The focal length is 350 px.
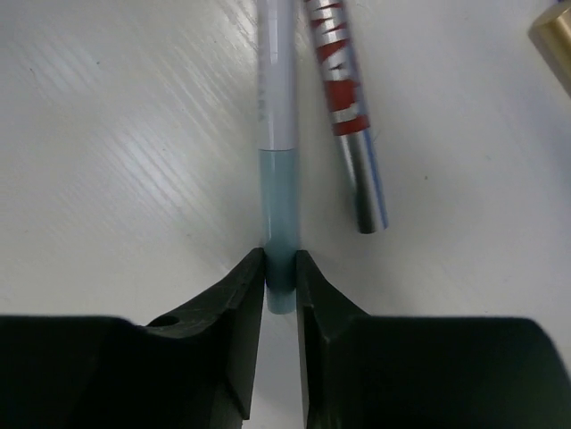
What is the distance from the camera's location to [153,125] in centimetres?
13.1

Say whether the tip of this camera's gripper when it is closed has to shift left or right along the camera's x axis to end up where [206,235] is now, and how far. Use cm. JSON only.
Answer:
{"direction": "left", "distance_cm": 3.0}

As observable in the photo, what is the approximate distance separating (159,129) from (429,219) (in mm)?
113

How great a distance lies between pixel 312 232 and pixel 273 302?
0.110ft

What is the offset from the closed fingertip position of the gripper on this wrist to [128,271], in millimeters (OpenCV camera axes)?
(-66, 7, 3)

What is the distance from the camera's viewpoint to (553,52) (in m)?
0.118

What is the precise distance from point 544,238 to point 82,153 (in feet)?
0.628

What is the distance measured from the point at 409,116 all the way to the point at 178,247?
106 millimetres

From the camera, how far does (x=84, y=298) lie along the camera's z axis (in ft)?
0.513

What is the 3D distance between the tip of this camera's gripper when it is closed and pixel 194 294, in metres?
0.042

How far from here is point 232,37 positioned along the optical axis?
121mm

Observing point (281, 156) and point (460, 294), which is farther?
point (460, 294)

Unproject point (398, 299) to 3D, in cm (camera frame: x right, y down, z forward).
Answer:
(4.7, 3.9, 15.6)

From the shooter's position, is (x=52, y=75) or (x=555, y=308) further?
(x=555, y=308)

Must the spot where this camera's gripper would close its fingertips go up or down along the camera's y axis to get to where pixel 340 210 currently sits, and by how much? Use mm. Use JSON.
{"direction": "up", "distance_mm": 20}

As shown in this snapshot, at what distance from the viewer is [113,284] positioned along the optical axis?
0.154 metres

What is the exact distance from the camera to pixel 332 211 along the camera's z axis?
0.142m

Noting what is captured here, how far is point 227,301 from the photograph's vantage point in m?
0.089

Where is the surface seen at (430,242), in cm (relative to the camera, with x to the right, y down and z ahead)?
(5.8, 1.3, 14.7)

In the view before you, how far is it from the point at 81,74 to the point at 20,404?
12.8cm

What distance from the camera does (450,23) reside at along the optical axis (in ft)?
0.392

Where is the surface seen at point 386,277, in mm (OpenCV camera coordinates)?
(41, 29, 152)

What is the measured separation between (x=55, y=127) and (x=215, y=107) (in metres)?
0.062

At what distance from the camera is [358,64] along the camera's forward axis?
0.407 ft

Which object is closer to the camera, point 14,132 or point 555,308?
point 14,132
